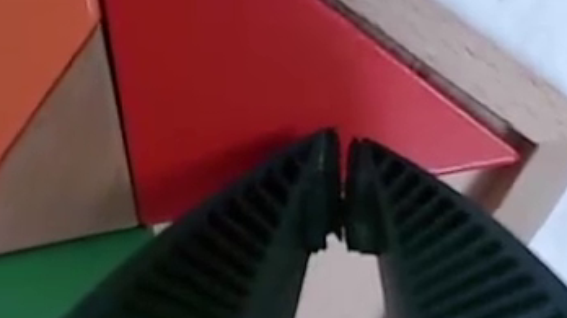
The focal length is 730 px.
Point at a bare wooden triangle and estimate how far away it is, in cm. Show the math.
Location: (61, 186)
Edge pixels: (13, 145), (126, 226)
Size in pixels = √((126 - 13)² + (226 - 145)²) = 139 px
Physical size ≈ 2.4 cm
Distance from the camera = focal length × physical size / size in pixels = 730 × 2.4 / 139 = 12.6 cm
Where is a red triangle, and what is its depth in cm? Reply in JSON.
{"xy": [235, 61], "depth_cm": 13.2}
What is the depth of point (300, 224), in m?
0.113
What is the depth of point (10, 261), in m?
0.130
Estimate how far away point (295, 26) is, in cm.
13.3
